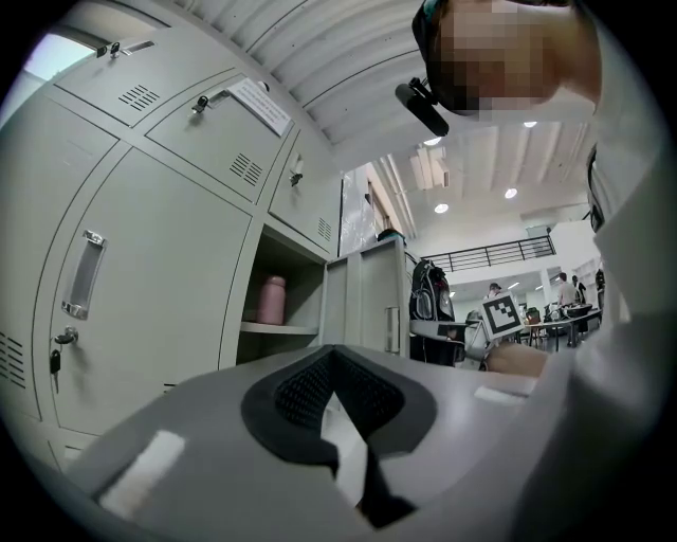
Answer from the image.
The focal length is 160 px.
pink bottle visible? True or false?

True.

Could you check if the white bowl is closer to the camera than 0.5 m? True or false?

Not in the image.

